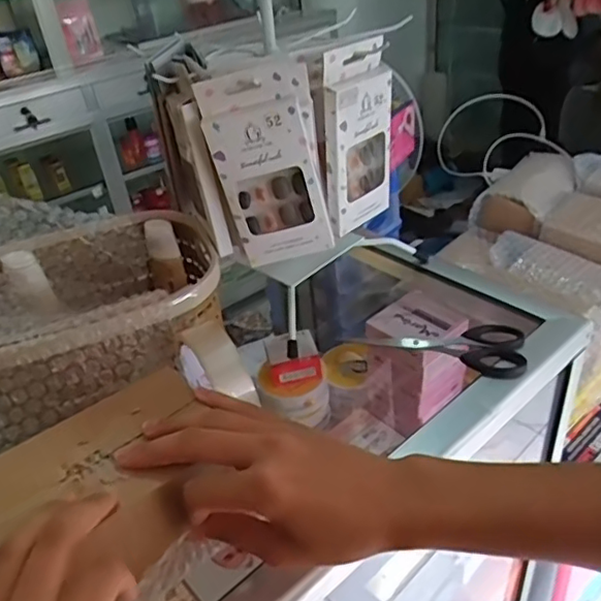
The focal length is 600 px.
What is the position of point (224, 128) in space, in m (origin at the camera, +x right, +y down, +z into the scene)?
(-0.052, -0.118, 0.412)

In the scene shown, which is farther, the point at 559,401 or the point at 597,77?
the point at 597,77

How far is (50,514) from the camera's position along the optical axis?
268mm

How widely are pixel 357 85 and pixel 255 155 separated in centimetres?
9.3

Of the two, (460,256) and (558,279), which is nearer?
(558,279)

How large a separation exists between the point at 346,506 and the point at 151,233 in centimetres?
32.0

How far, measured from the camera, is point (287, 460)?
29.7 centimetres

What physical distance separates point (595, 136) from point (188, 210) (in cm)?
91.1

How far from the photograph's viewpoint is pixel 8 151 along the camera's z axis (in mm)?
1611

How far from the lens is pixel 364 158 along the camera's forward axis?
0.49 metres

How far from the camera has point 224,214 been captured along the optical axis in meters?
0.46

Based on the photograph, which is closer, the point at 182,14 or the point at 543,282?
the point at 543,282

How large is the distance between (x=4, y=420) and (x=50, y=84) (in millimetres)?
1609

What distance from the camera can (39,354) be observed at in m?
0.39

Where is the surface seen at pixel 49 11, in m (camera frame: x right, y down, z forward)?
(-0.694, -0.797, 1.650)

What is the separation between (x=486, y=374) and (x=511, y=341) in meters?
0.05

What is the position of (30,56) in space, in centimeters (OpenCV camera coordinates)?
(-77.4, -70.0, 171.3)

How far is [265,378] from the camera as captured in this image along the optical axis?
0.69 meters

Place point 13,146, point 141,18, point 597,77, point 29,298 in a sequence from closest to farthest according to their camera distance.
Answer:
point 29,298 < point 597,77 < point 13,146 < point 141,18

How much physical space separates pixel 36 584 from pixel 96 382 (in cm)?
17.2

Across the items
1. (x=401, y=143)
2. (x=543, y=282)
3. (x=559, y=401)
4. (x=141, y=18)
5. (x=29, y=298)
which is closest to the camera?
(x=29, y=298)

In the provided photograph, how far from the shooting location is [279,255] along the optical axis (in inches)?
18.38

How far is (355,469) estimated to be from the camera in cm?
31.8
